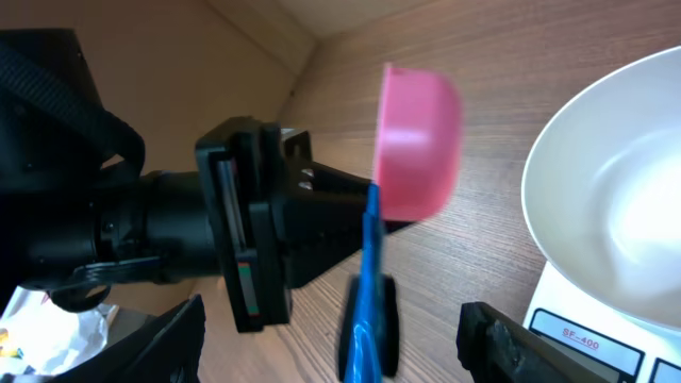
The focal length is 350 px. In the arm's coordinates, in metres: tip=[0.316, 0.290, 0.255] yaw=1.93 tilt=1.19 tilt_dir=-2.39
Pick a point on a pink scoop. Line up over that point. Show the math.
Pink scoop: pixel (417, 154)
Going straight down, the gripper lands: below the picture
Offset right in the picture: about 0.016 m
Offset up in the picture: about 0.068 m
Picture right, in the arm's axes = (cos(yaw), sin(yaw)) = (cos(1.93), sin(1.93)) = (-0.352, 0.936)
Picture up, in the arm's axes = (-sin(yaw), cos(yaw)) = (-0.936, -0.352)
Move = offset right * picture right + offset up * picture up = 0.016 * (-0.352, 0.936) + 0.068 * (-0.936, -0.352) = (-0.069, -0.009) m
Goal = tip + move = (0.316, 0.290) + (-0.069, -0.009) = (0.247, 0.281) m
Distance to move = sqrt((-0.069)^2 + (-0.009)^2) = 0.070 m
Already lined up (within 0.02 m)? 0.070 >= 0.02, so no
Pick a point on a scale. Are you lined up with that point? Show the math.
Scale: pixel (630, 351)
Going straight down, the gripper lands: below the picture
Offset right in the picture: about 0.037 m
Offset up in the picture: about 0.017 m
Picture right, in the arm's axes = (cos(yaw), sin(yaw)) = (cos(1.93), sin(1.93)) = (-0.352, 0.936)
Picture up, in the arm's axes = (-sin(yaw), cos(yaw)) = (-0.936, -0.352)
Move = offset right * picture right + offset up * picture up = 0.037 * (-0.352, 0.936) + 0.017 * (-0.936, -0.352) = (-0.029, 0.029) m
Goal = tip + move = (0.316, 0.290) + (-0.029, 0.029) = (0.287, 0.319) m
Distance to move = sqrt((-0.029)^2 + 0.029^2) = 0.041 m
Lined up (within 0.02 m)? 0.041 >= 0.02, so no
